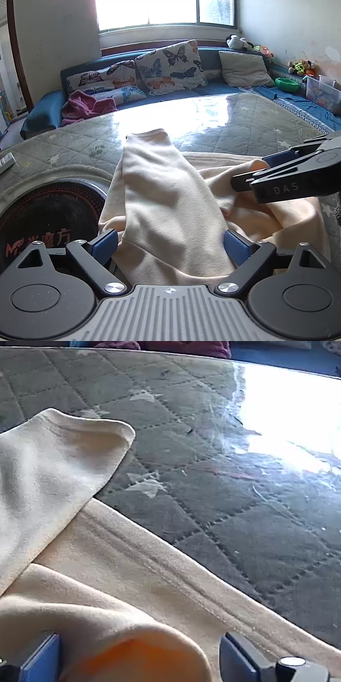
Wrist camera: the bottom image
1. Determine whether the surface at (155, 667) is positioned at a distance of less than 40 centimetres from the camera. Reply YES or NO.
YES
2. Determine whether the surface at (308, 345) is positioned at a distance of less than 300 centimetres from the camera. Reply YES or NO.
YES
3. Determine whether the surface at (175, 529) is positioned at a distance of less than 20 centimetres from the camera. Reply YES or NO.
NO
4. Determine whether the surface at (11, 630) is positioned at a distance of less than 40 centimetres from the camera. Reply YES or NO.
YES
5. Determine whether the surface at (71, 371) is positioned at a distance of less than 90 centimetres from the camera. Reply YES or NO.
YES
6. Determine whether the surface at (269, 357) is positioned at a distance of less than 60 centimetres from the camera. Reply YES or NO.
NO
